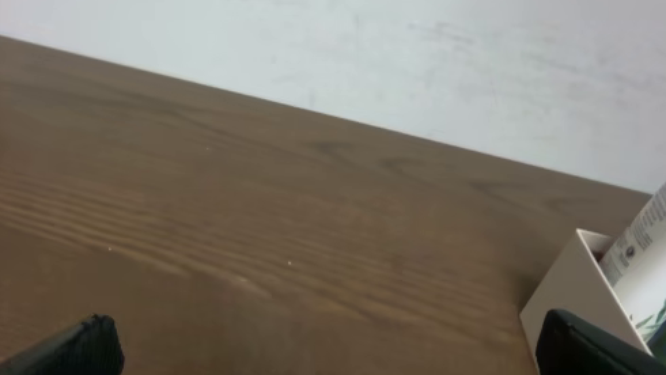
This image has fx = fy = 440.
Operator: Can you tell me which is farther away, point (360, 269) or point (101, 374)?
Robot: point (360, 269)
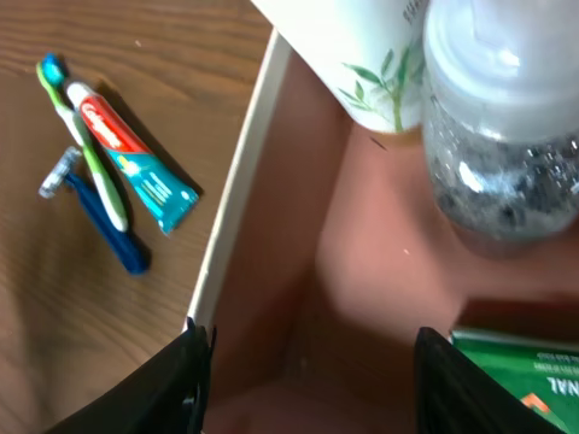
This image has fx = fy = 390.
Operator: Can you tell me which is farther away, point (276, 405) or point (278, 226)?
Robot: point (276, 405)
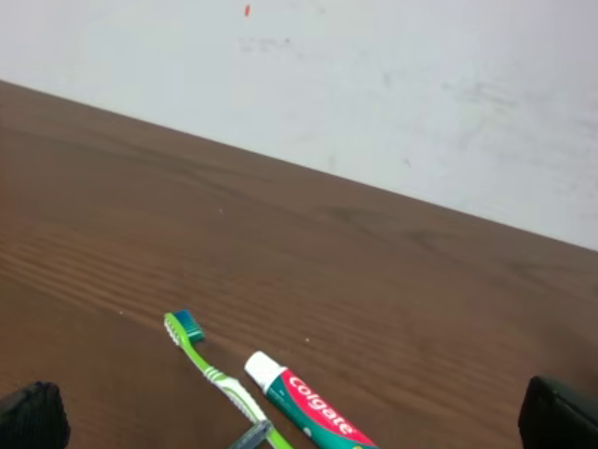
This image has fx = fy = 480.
Operator: Can you tell me which is farther away, point (67, 18) or point (191, 191)?
Robot: point (67, 18)
